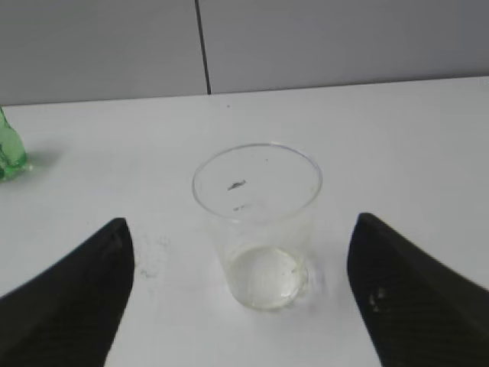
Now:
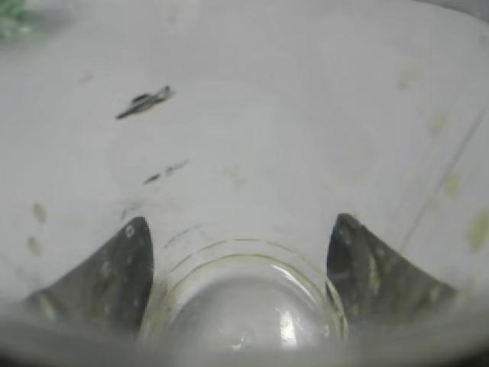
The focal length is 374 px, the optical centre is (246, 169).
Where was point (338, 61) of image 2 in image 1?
[226, 142]
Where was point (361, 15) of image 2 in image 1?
[237, 110]
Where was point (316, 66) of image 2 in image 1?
[214, 148]
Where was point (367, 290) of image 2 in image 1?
on the gripper
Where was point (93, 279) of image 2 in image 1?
on the gripper
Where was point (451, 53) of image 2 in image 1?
[287, 123]
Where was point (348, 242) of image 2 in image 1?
on the gripper
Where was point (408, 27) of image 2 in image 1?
[264, 112]
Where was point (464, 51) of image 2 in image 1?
[294, 120]
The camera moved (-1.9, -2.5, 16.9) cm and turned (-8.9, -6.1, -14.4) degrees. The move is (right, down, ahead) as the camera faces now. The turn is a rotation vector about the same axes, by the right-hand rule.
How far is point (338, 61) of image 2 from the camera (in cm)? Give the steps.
Match in image 1: (226, 142)
Lens distortion: small
Corrected for the turn = (226, 142) rotated by (8.9, 6.1, 14.4) degrees = (280, 84)
Parallax in x = 280 - 338 = -58 px
Pixels from centre = 280 - 246 = 34 px
Depth = (focal length × move right - pixels from centre × move ahead) / parallax = (374 × (-1.9) - 34 × 16.9) / (-58) = (-710.6 - 574.6) / (-58) = -1285.2 / (-58) = 22.2 cm
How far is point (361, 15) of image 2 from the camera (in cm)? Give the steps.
Match in image 1: (237, 110)
Lens distortion: small
Corrected for the turn = (237, 110) rotated by (8.9, 6.1, 14.4) degrees = (300, 53)
Parallax in x = 300 - 361 = -61 px
Pixels from centre = 300 - 246 = 54 px
Depth = (focal length × move right - pixels from centre × move ahead) / parallax = (374 × (-1.9) - 54 × 16.9) / (-61) = (-710.6 - 912.6) / (-61) = -1623.2 / (-61) = 26.6 cm
